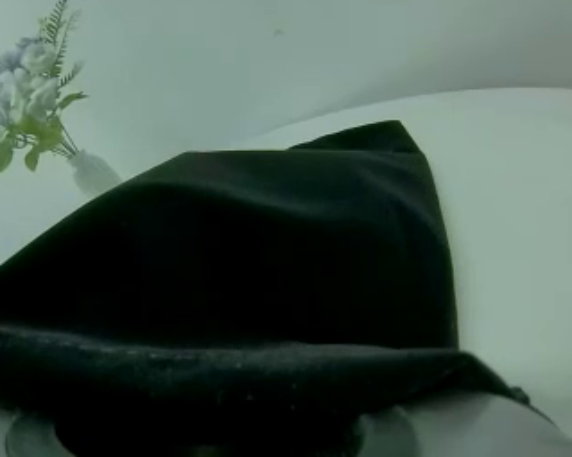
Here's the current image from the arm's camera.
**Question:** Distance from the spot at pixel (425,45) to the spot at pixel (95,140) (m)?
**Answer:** 0.539 m

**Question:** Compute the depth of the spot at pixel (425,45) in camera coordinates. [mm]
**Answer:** 325 mm

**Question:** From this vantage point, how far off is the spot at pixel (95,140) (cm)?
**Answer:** 37.8 cm

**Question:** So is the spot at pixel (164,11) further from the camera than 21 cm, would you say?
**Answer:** yep

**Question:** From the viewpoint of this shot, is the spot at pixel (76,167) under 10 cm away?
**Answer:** nope

